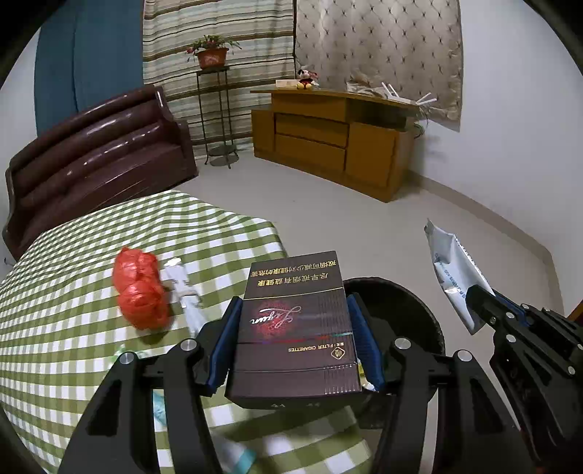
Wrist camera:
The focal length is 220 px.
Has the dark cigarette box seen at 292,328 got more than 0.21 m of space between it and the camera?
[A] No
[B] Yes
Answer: A
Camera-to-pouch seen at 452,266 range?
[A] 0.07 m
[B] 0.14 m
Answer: B
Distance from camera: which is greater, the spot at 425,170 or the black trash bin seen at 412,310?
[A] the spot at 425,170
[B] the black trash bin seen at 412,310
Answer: A
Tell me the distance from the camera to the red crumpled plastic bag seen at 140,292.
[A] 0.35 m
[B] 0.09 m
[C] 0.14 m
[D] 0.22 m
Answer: C
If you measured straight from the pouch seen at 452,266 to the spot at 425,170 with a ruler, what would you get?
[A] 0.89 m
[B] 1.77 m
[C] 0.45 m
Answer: B
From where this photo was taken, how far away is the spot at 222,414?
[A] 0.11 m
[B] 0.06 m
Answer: A
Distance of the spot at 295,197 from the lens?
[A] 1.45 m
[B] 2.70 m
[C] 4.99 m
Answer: A
